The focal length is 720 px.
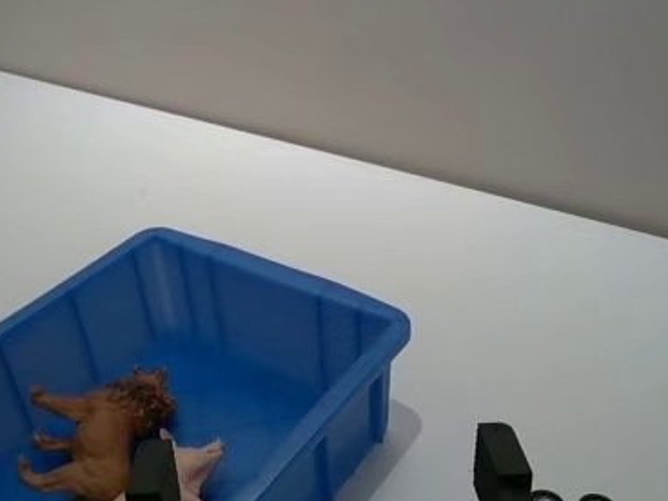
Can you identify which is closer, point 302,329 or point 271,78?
point 302,329

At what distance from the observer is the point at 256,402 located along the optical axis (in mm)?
398

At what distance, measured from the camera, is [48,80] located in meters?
0.85

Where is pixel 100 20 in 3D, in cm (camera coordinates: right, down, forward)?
(-24.5, -24.1, 74.4)

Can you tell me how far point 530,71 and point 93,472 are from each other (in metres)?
0.40

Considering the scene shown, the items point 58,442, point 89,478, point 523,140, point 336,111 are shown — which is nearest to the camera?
point 89,478

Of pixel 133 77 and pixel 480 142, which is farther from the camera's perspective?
pixel 133 77

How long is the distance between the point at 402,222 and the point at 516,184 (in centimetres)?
10.1

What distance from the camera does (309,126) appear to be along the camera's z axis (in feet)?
2.17

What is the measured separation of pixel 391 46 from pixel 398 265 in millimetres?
188

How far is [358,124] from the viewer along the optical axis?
24.86 inches

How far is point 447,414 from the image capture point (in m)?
0.39

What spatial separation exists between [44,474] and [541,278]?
33.0cm

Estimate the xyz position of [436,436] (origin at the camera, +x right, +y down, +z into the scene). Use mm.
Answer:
(54, 98, 376)

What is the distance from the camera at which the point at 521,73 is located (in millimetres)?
529

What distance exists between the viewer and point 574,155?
0.54 m

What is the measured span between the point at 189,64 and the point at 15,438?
17.49 inches

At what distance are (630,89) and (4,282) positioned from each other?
1.510 ft

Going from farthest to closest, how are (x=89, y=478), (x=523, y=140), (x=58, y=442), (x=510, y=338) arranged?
(x=523, y=140) → (x=510, y=338) → (x=58, y=442) → (x=89, y=478)

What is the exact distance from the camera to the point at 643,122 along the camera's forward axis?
0.50 metres

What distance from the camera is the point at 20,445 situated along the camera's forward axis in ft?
1.21

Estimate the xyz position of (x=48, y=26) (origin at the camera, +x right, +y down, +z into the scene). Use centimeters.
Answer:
(-32.4, -25.4, 80.1)

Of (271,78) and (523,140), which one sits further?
(271,78)
